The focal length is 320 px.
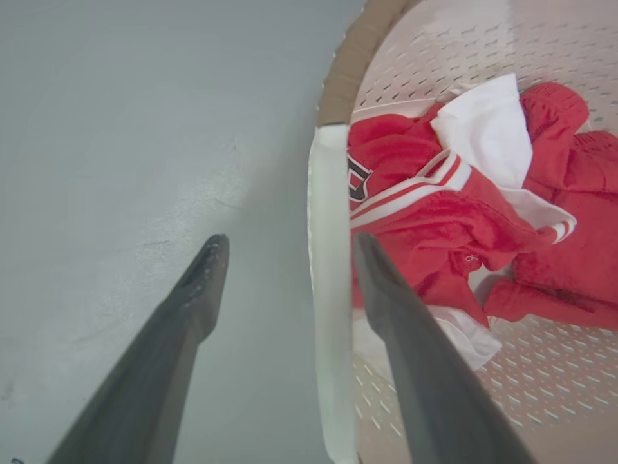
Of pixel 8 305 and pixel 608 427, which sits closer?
pixel 608 427

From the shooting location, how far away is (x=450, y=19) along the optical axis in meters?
0.134

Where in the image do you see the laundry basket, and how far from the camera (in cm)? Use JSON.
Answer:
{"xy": [533, 44], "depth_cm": 17.1}

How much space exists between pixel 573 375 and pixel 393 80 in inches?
9.58

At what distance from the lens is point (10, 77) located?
0.748ft

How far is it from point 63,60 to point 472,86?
30.6 cm

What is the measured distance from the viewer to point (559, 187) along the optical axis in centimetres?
22.1

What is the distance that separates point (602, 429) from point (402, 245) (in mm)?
164

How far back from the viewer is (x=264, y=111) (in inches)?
9.91

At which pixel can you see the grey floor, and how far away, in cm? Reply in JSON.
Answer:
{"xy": [50, 161], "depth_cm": 24.2}

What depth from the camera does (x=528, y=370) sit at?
0.771ft

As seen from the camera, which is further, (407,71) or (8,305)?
(8,305)

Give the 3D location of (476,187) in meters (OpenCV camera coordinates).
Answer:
(0.099, -0.026, 0.188)

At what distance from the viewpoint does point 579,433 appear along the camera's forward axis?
0.187 meters

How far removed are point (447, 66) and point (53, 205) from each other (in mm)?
310

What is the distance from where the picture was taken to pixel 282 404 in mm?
298

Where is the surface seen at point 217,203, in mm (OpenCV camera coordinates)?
(-76, -24, 261)

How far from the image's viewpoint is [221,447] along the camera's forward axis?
29.8 centimetres
